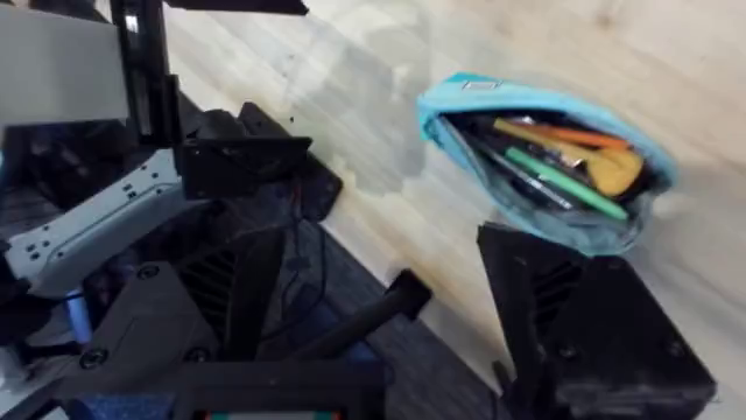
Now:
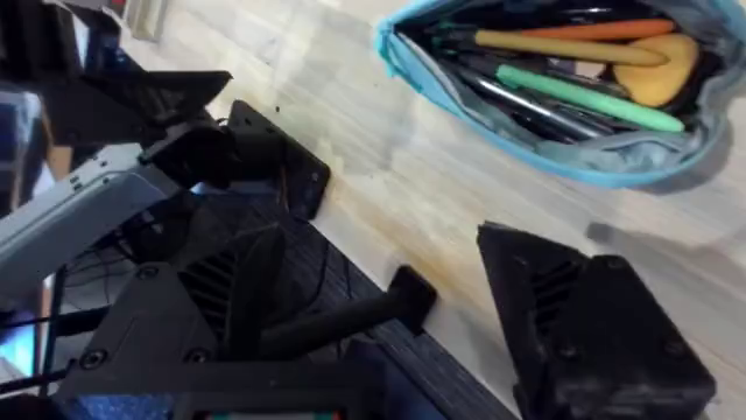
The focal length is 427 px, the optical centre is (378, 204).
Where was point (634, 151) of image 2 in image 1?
[596, 230]
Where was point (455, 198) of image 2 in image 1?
[454, 225]
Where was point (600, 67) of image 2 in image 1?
[577, 160]
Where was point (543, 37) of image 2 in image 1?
[541, 134]
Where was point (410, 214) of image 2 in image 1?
[415, 231]
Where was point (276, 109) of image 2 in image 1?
[291, 119]
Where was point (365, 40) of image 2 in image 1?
[387, 83]
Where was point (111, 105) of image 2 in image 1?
[234, 172]
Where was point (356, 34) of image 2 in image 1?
[378, 75]
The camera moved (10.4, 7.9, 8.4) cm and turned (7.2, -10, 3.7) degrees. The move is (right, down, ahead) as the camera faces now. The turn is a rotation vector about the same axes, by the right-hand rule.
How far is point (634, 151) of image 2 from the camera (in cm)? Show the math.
In image 1: (596, 230)
Lens distortion: small
Without the rotation = (596, 230) rotated by (-7.2, 10, -3.7) degrees = (708, 272)
Disparity in y = 272 − 151 = 121 px
Pixels from centre = 272 − 204 = 68 px
Depth = (focal length × move down − pixels from centre × move ahead) / disparity = (427 × 7.9 − 68 × 8.4) / 121 = (3373.3 − 571.2) / 121 = 2802.1 / 121 = 23.2 cm
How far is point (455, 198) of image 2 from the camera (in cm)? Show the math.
In image 1: (454, 225)
Lens distortion: small
Without the rotation = (454, 225) rotated by (-7.2, 10, -3.7) degrees = (539, 274)
Disparity in x = 539 − 455 = 84 px
Pixels from centre = 539 − 378 = 161 px
Depth = (focal length × move right − pixels from centre × move ahead) / disparity = (427 × 10.4 − 161 × 8.4) / 84 = (4440.8 − 1352.4) / 84 = 3088.4 / 84 = 36.8 cm
